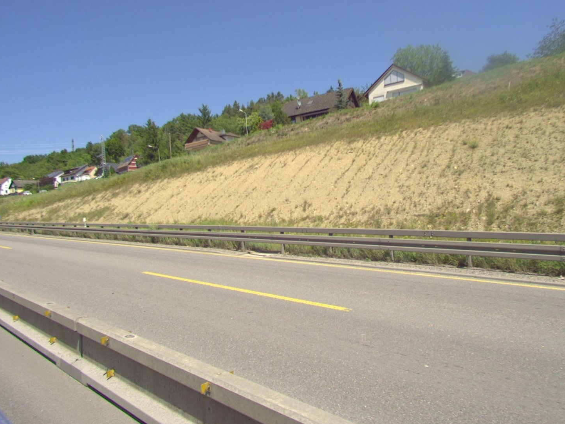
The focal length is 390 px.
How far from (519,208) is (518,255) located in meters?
5.41

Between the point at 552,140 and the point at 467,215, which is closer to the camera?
the point at 467,215

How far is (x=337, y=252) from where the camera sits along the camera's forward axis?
11.6 m

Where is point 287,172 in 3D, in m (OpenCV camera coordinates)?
(0.33, -2.39, 24.07)

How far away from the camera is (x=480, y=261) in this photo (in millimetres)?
9029

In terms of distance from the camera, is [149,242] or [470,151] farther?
[149,242]

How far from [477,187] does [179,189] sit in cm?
2287

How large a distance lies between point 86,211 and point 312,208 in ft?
90.0

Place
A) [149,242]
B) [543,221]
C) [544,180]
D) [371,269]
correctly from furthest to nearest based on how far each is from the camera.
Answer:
1. [149,242]
2. [544,180]
3. [543,221]
4. [371,269]

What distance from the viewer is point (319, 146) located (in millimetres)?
25625

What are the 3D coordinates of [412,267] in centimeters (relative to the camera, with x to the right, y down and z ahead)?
(314, 131, 935)

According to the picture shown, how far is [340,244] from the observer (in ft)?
36.3

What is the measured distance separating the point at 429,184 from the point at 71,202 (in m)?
41.6

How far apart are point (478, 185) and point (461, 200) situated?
1052 mm

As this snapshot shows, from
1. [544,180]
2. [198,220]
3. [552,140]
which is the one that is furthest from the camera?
[198,220]

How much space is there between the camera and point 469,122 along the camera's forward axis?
19.4 metres

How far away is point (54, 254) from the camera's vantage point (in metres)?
15.2

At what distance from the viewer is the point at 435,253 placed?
9252 mm

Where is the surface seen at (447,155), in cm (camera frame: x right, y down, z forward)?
(744, -246, 1738)

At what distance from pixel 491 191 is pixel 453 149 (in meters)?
4.23

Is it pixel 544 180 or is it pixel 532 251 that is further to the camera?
pixel 544 180

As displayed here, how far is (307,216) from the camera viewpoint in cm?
1820

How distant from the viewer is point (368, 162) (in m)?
20.4
